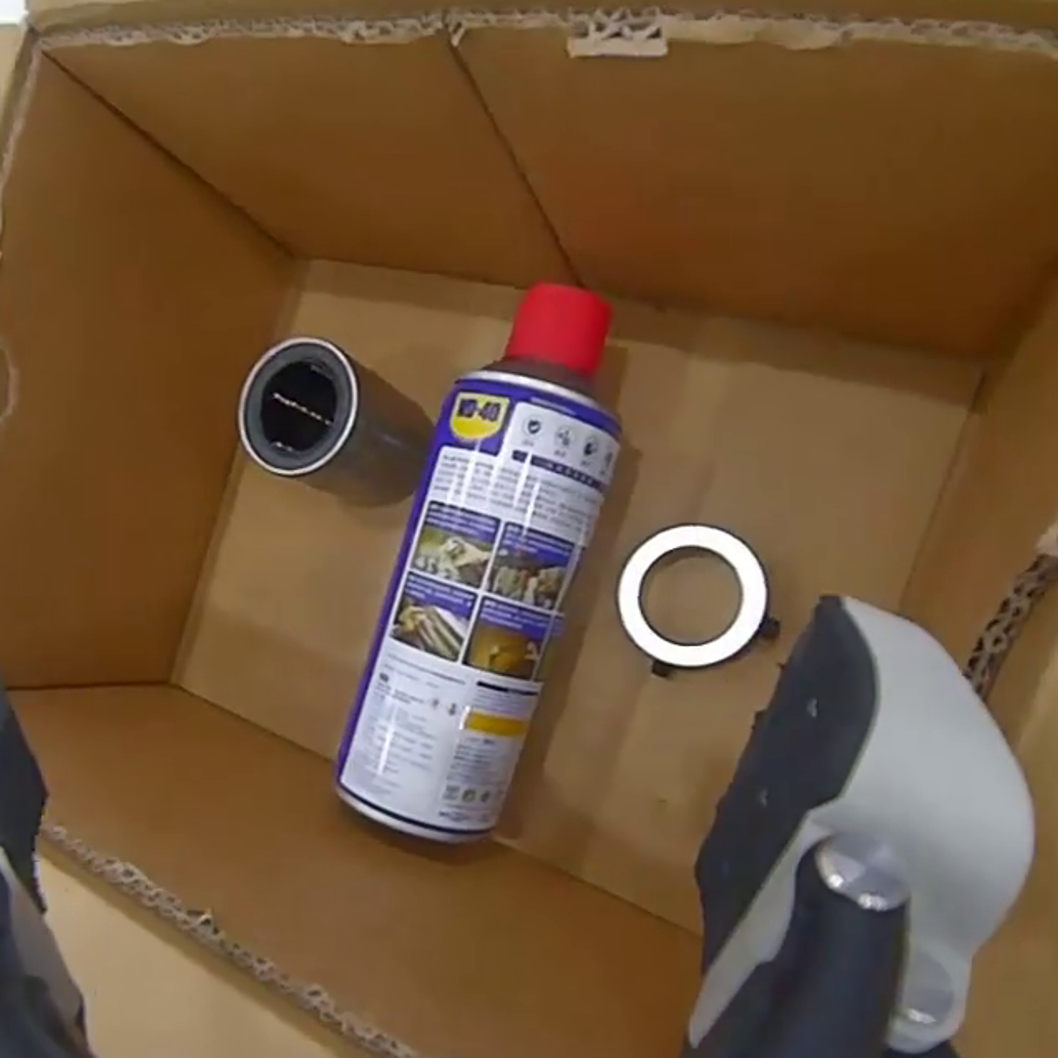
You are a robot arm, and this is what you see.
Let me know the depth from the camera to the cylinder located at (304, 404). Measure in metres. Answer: Approximately 0.302m
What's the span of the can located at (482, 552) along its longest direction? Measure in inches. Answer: Approximately 7.9in
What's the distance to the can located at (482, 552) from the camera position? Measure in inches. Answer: Approximately 10.5in
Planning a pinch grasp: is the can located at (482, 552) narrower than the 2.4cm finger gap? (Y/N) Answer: N
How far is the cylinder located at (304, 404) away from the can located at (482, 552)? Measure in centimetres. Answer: Approximately 9.4cm
